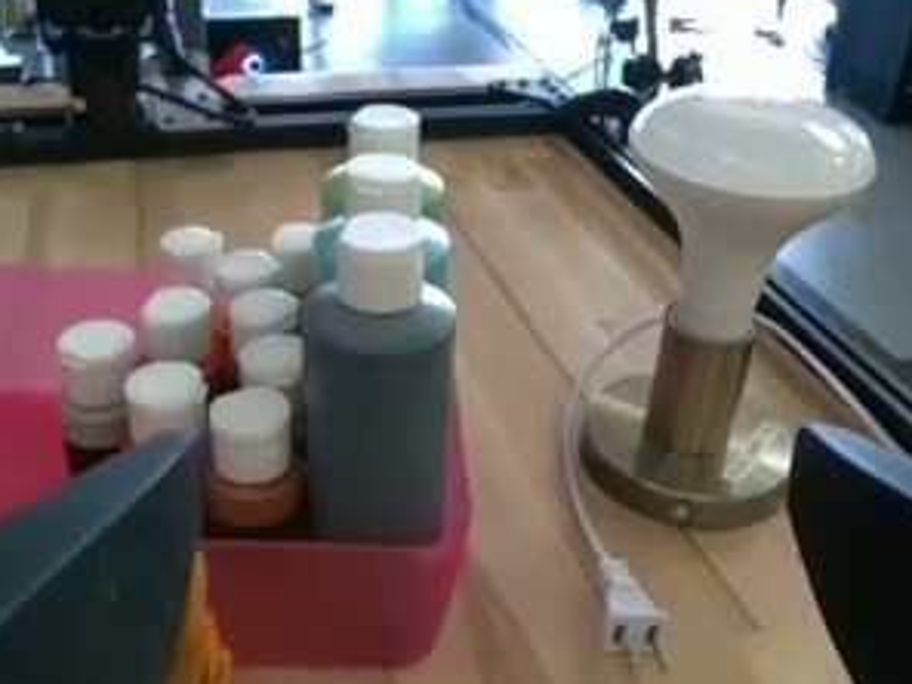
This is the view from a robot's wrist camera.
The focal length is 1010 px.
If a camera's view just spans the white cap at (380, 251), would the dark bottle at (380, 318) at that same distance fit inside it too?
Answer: no
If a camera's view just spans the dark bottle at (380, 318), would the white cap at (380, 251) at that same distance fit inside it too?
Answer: yes
